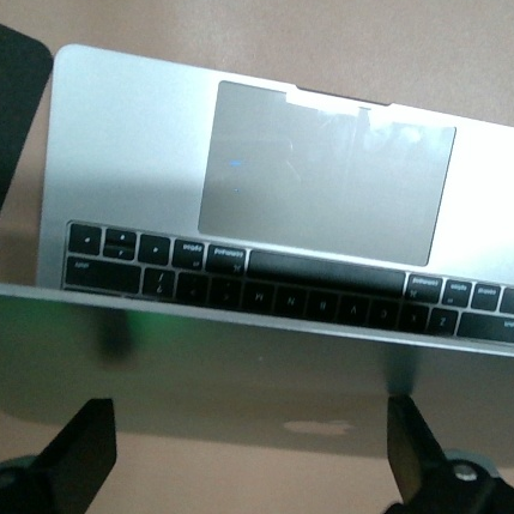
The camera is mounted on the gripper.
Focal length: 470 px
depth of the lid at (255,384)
approximately 15.1 cm
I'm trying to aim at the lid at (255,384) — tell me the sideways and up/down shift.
right by 0.1 cm, then up by 1.3 cm
